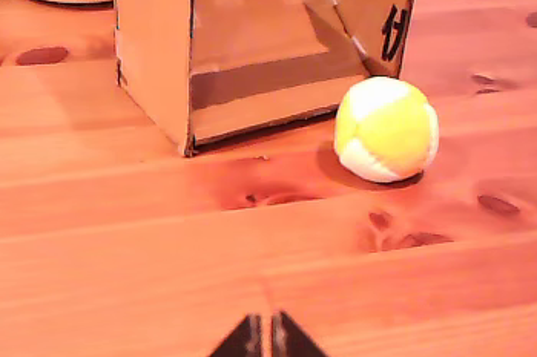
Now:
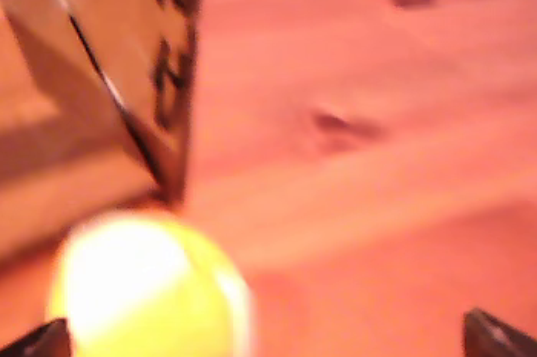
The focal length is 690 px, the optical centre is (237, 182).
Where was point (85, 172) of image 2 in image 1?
[338, 86]
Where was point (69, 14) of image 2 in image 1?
[334, 5]
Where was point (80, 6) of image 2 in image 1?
[341, 0]
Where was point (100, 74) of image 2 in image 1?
[349, 35]
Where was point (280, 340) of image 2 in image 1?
[451, 162]
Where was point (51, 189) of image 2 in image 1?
[321, 91]
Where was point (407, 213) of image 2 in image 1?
[530, 121]
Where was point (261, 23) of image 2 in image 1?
[435, 32]
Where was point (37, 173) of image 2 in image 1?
[313, 85]
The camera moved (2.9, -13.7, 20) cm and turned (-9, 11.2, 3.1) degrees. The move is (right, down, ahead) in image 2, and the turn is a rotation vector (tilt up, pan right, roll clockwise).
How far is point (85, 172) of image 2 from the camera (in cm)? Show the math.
Match in image 1: (338, 86)
Lens distortion: small
With the camera's turn undone = (338, 86) rotated by (9, -11.2, -3.1) degrees = (195, -29)
Shift in y = -29 - 172 = -201 px
Pixels from centre = -29 - 182 = -211 px
Depth = (focal length × move down - pixels from centre × move ahead) / shift = (690 × (-13.7) - (-211) × 20) / (-201) = (-9453 - (-4220)) / (-201) = -5233 / (-201) = 26.0 cm
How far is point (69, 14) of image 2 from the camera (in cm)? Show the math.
Match in image 1: (334, 5)
Lens distortion: small
With the camera's turn undone = (334, 5) rotated by (9, -11.2, -3.1) degrees = (187, -117)
Shift in y = -117 - 14 = -131 px
Pixels from centre = -117 - 182 = -299 px
Depth = (focal length × move down - pixels from centre × move ahead) / shift = (690 × (-13.7) - (-299) × 20) / (-131) = (-9453 - (-5980)) / (-131) = -3473 / (-131) = 26.5 cm
